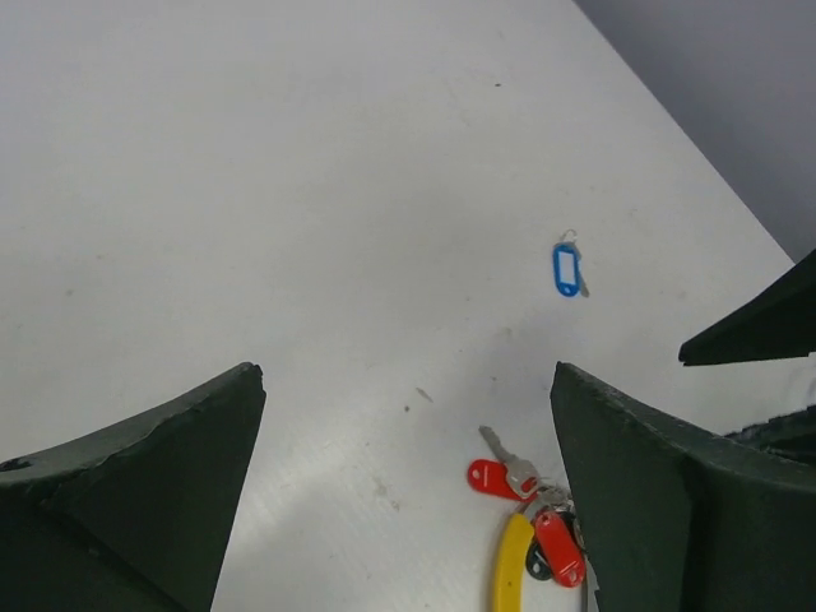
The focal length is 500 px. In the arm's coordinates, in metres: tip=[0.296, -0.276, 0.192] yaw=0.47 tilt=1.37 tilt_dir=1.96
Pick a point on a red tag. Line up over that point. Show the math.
Red tag: pixel (562, 553)
Spot straight below the gripper: (302, 467)
Error right in the picture ≈ 0.169 m
Error up in the picture ≈ -0.043 m
Picture right, in the arm's axes = (cos(yaw), sin(yaw)) = (cos(0.47), sin(0.47)) = (0.892, 0.453)
Picture up, in the arm's axes = (-sin(yaw), cos(yaw)) = (-0.453, 0.892)
Move = error right × picture right + error up × picture up = 0.169 × (0.892, 0.453) + (-0.043) × (-0.453, 0.892) = (0.170, 0.038) m
Target = tip + move = (0.296, -0.276) + (0.170, 0.038) = (0.466, -0.238) m
Length of the move = √(0.170² + 0.038²) = 0.174 m
Lined up already (within 0.02 m)? 0.174 ≥ 0.02, so no
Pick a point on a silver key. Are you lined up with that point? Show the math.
Silver key: pixel (523, 471)
Spot straight below the gripper: (302, 467)
Error right in the picture ≈ 0.145 m
Error up in the picture ≈ 0.008 m
Picture right, in the arm's axes = (cos(yaw), sin(yaw)) = (cos(0.47), sin(0.47)) = (0.892, 0.453)
Picture up, in the arm's axes = (-sin(yaw), cos(yaw)) = (-0.453, 0.892)
Move = error right × picture right + error up × picture up = 0.145 × (0.892, 0.453) + 0.008 × (-0.453, 0.892) = (0.126, 0.073) m
Target = tip + move = (0.296, -0.276) + (0.126, 0.073) = (0.422, -0.203) m
Length of the move = √(0.126² + 0.073²) = 0.146 m
Lined up (within 0.02 m)? 0.146 ≥ 0.02, so no
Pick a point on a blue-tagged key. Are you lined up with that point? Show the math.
Blue-tagged key: pixel (565, 254)
Spot straight below the gripper: (302, 467)
Error right in the picture ≈ 0.206 m
Error up in the picture ≈ 0.193 m
Picture right, in the arm's axes = (cos(yaw), sin(yaw)) = (cos(0.47), sin(0.47)) = (0.892, 0.453)
Picture up, in the arm's axes = (-sin(yaw), cos(yaw)) = (-0.453, 0.892)
Move = error right × picture right + error up × picture up = 0.206 × (0.892, 0.453) + 0.193 × (-0.453, 0.892) = (0.096, 0.265) m
Target = tip + move = (0.296, -0.276) + (0.096, 0.265) = (0.392, -0.011) m
Length of the move = √(0.096² + 0.265²) = 0.282 m
Lined up (within 0.02 m)? 0.282 ≥ 0.02, so no
